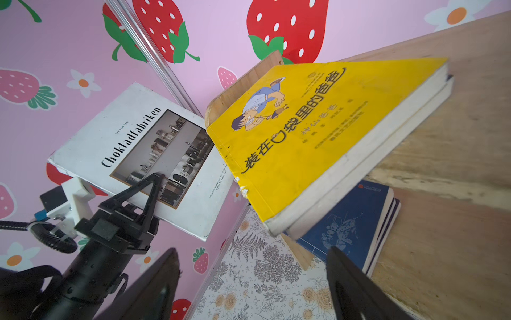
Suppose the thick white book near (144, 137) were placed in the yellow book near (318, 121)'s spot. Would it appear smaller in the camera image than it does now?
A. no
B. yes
A
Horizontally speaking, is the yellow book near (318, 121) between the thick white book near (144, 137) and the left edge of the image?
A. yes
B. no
B
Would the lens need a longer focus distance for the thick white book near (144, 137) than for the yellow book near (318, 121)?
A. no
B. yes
B
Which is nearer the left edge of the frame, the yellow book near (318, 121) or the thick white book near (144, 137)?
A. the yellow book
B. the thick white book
B
